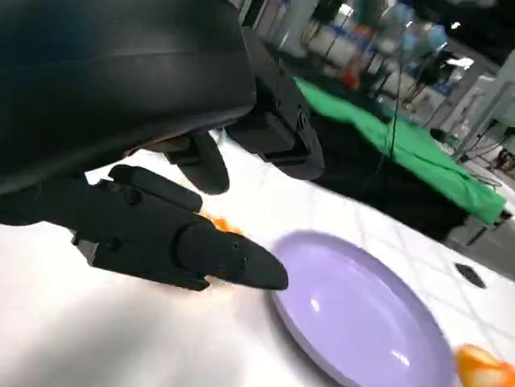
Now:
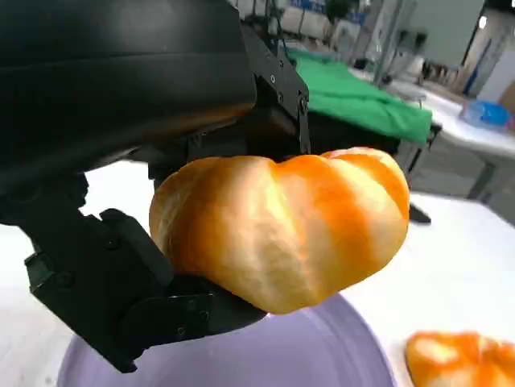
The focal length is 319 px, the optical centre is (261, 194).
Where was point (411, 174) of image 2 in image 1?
[470, 247]
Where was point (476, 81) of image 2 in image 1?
out of view
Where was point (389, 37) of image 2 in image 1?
[481, 121]
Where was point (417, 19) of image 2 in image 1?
[513, 113]
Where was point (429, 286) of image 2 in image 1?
[474, 329]
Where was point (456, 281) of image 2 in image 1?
[496, 336]
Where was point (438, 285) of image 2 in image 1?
[481, 331]
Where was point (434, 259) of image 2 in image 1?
[480, 314]
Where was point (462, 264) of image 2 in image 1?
[503, 327]
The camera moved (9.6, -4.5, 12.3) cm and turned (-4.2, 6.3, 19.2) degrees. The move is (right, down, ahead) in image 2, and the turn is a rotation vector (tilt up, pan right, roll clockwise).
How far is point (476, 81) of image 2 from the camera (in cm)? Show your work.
Match in image 1: out of view, so can't triangulate
Depth by eye ≈ 402.4 cm
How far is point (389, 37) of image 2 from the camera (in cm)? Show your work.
Match in image 1: (481, 121)
Lens distortion: small
Corrected for the turn = (481, 121) rotated by (4.2, -6.3, -19.2) degrees = (401, 41)
Shift in x = 401 − 389 = 12 px
Pixels from centre = 401 − 261 = 140 px
Depth = (focal length × move right − pixels from centre × move ahead) ÷ shift = (319 × 9.6 − 140 × 12.3) ÷ 12 = (3062.4 − 1722) ÷ 12 = 1340.4 ÷ 12 = 111.7 cm
